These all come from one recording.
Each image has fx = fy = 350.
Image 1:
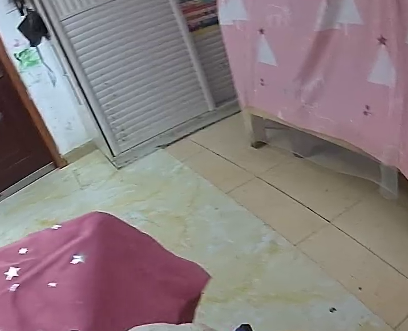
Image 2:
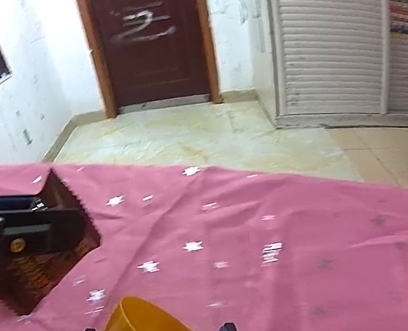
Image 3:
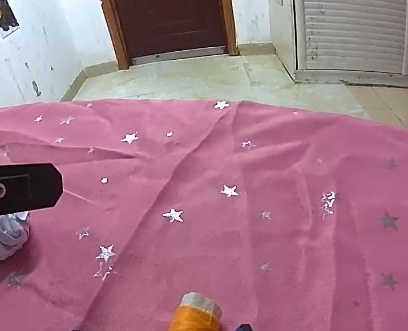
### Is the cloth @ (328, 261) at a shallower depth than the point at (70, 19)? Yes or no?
Yes.

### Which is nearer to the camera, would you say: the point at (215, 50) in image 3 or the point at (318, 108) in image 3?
The point at (318, 108) in image 3.

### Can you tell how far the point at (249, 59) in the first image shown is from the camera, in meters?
Approx. 1.67 meters.

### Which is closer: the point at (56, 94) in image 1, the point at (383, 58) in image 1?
The point at (383, 58) in image 1.

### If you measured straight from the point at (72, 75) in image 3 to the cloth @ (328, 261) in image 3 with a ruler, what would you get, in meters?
Approx. 2.59 meters.

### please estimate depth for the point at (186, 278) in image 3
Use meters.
Approx. 0.15 meters.

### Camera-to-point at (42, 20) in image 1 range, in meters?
Approx. 1.77 meters.

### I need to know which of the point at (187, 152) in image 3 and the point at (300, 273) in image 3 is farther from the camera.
The point at (187, 152) in image 3.

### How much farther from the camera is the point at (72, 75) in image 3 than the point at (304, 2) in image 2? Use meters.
0.59 meters.

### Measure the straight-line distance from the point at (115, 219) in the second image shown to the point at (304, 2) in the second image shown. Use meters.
Approx. 1.97 meters.

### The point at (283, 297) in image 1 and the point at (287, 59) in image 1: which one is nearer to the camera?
The point at (283, 297) in image 1.

